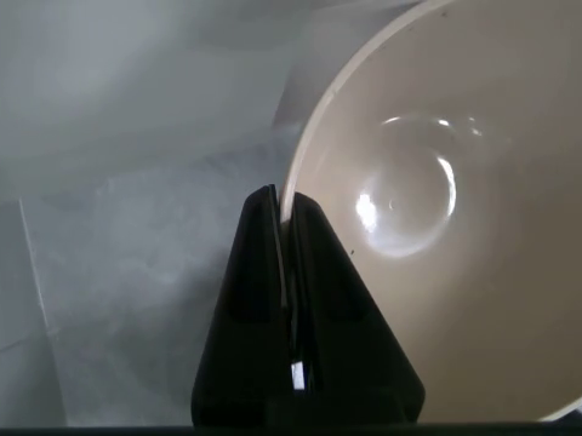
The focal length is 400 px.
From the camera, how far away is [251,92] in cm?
36.5

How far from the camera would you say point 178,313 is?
2.130 feet

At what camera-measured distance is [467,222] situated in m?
0.184

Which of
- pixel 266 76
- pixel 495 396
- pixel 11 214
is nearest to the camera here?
pixel 495 396

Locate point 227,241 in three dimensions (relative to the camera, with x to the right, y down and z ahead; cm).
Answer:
(-11.1, 4.1, 66.6)

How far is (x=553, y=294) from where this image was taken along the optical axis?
165mm

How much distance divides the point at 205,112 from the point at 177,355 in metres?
0.449

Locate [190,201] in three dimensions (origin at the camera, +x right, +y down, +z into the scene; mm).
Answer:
(-170, -27, 650)

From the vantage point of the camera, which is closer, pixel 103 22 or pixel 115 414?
pixel 103 22

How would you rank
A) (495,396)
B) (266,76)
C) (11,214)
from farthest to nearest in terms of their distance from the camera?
(11,214) > (266,76) > (495,396)

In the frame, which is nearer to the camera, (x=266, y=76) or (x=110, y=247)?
(x=266, y=76)

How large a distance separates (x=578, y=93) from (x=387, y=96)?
2.66 inches

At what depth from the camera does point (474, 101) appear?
0.553ft

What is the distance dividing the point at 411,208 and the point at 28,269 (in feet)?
2.103

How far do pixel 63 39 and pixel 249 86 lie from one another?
17.4 centimetres

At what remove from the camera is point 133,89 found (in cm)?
27.8

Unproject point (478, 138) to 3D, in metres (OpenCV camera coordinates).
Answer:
(0.080, -0.034, 0.177)

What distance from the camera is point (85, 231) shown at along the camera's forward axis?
615mm

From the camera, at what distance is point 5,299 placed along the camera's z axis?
0.529 metres

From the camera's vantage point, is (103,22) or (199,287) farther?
(199,287)

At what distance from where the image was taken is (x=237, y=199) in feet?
2.188

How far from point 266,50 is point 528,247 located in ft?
0.694
